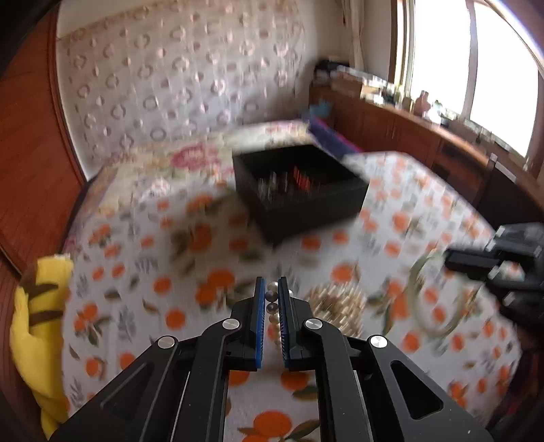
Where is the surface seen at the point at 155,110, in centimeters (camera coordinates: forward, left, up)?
(144.4, 105.5, 109.8)

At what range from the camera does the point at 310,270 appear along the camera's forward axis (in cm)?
20.5

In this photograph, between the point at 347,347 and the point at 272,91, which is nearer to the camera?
the point at 347,347

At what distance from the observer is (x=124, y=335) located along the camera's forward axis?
146mm

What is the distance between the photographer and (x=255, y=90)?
5.554 ft

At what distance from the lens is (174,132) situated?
1.680 m

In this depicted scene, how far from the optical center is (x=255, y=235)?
239 mm

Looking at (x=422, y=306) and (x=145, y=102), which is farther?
(x=145, y=102)

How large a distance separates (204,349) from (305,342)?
0.039 meters

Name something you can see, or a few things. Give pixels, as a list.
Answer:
- pearl necklace (272, 308)
- blown-out window (476, 68)

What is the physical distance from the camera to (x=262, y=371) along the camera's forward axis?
13.7 centimetres

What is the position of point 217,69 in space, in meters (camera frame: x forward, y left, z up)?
(1.424, 0.490, 1.458)

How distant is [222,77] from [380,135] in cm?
145.8

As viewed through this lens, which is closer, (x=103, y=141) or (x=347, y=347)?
(x=347, y=347)

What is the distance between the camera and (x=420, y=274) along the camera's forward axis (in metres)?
0.193

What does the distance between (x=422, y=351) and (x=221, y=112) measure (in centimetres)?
213.2

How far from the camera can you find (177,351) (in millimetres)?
65

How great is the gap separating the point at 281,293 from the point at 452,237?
30.1cm
